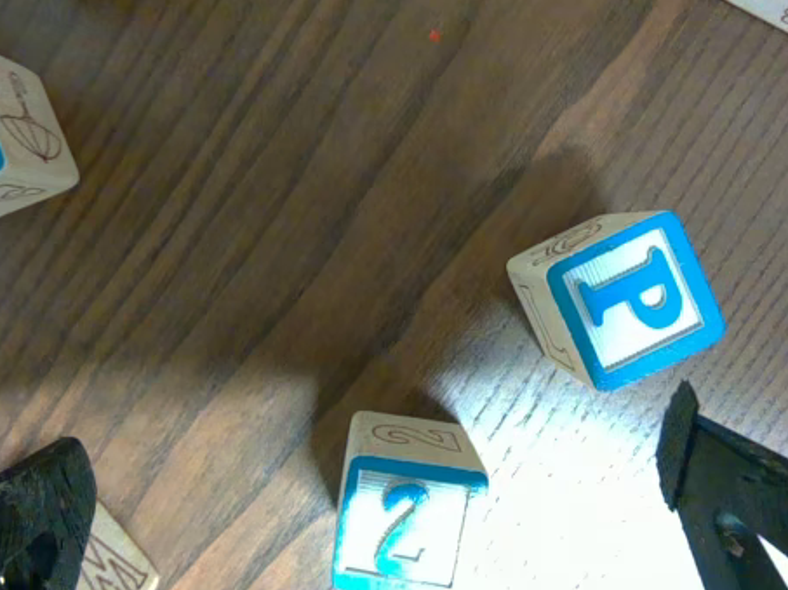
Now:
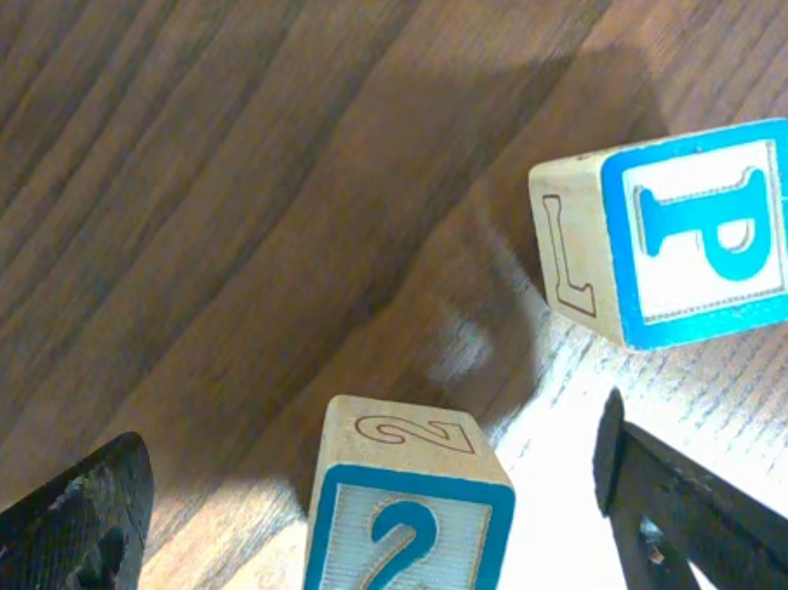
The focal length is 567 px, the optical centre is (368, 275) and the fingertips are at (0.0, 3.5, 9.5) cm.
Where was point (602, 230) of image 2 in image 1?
[559, 316]
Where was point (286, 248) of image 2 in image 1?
[319, 297]
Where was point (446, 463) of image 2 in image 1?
[438, 457]
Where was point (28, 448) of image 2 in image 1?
[124, 451]
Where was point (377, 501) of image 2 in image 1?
[387, 483]
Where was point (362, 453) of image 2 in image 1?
[377, 448]
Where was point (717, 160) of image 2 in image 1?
[626, 250]
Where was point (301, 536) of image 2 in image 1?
[331, 523]
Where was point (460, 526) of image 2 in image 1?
[447, 502]
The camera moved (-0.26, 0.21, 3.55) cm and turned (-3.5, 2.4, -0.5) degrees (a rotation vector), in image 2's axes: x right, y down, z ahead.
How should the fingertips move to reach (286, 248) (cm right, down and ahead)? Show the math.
In image 1: (319, 297)
Lens distortion: small
Corrected for the turn = (319, 297) rotated by (3.5, -2.4, 0.5) degrees = (295, 262)
Disparity in y = 262 - 248 = 14 px
Pixels from centre = 262 - 275 = -13 px
Depth = (focal length × move down - pixels from centre × move ahead) / disparity = (567 × 0.21 - (-13) × 3.55) / 14 = (119.07 - (-46.15)) / 14 = 165.22 / 14 = 11.8 cm
Right of the camera = (x - centre x) × depth / focal length = (286 - 368) × 11.8 / 567 = -1.7 cm
Down from the camera = (y - centre y) × depth / focal length = (248 - 275) × 11.8 / 567 = -0.6 cm
From the fingertips = (right, down, depth) - fingertips = (-1.7, -0.6, 11.8) - (0.0, 3.5, 9.5) = (-1.7, -4.1, 2.3) cm
Between the fingers? no
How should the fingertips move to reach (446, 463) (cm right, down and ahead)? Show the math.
In image 1: (438, 457)
Lens distortion: small
Corrected for the turn = (438, 457) rotated by (3.5, -2.4, 0.5) degrees = (412, 419)
Disparity in y = 419 - 463 = -44 px
Pixels from centre = 419 - 275 = 144 px
Depth = (focal length × move down - pixels from centre × move ahead) / disparity = (567 × 0.21 - 144 × 3.55) / (-44) = (119.07 - 511.2) / (-44) = -392.13 / (-44) = 8.9 cm
Right of the camera = (x - centre x) × depth / focal length = (446 - 368) × 8.9 / 567 = 1.2 cm
Down from the camera = (y - centre y) × depth / focal length = (463 - 275) × 8.9 / 567 = 3.0 cm
From the fingertips = (right, down, depth) - fingertips = (1.2, 3.0, 8.9) - (0.0, 3.5, 9.5) = (1.2, -0.5, -0.6) cm
Between the fingers? yes
